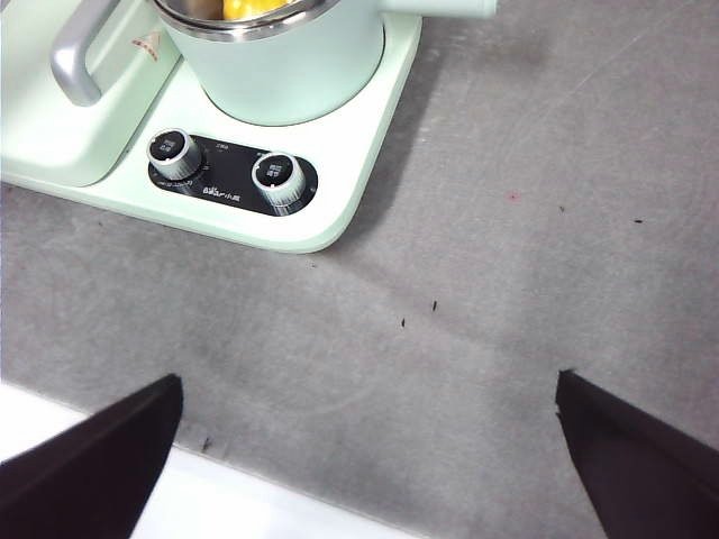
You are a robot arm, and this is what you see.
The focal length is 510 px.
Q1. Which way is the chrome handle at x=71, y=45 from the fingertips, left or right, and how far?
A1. Left 20.7 centimeters

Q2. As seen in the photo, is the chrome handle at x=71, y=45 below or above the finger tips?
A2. Above

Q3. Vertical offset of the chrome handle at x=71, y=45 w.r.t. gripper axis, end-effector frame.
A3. Up 8.9 centimeters

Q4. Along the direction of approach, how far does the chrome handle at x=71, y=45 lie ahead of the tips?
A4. ~28.2 centimeters

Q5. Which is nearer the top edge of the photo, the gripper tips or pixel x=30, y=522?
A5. The gripper tips

